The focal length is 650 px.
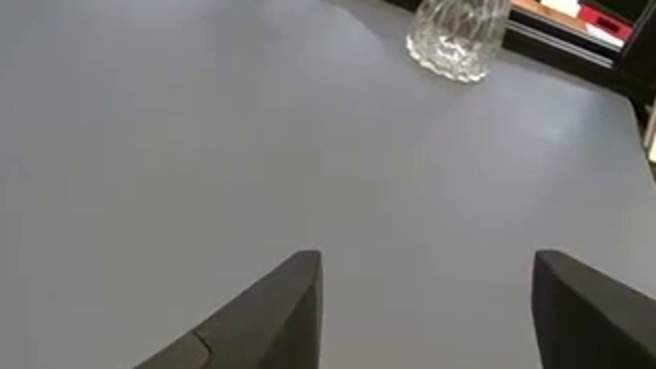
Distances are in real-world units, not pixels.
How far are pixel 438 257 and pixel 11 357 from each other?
185 millimetres

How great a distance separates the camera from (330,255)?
0.29m

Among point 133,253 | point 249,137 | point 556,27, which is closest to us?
point 133,253

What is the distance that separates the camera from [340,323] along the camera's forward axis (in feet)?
0.86

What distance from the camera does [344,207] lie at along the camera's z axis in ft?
1.05

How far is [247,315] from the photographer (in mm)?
80

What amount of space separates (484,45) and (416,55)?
51 mm

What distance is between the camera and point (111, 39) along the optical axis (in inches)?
14.83

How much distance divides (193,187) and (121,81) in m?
0.09

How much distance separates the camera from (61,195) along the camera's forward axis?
0.27 metres

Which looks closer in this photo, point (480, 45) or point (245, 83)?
point (245, 83)

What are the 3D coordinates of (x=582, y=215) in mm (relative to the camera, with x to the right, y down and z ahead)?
(153, 19, 383)

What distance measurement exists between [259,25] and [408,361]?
275 mm

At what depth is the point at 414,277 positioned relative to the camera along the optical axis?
0.30 metres

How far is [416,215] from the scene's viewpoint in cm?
33.4

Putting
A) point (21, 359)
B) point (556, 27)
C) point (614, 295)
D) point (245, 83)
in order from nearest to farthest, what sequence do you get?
point (614, 295)
point (21, 359)
point (245, 83)
point (556, 27)

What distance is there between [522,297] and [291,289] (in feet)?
0.80

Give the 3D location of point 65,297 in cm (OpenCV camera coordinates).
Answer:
(-9.2, 4.0, 23.5)

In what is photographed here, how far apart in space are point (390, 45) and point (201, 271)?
28.2 centimetres

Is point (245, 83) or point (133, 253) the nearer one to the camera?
point (133, 253)

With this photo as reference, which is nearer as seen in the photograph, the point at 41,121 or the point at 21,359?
the point at 21,359

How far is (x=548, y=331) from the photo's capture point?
0.10 m

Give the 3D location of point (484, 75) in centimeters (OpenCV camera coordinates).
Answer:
(12.0, -8.4, 48.8)
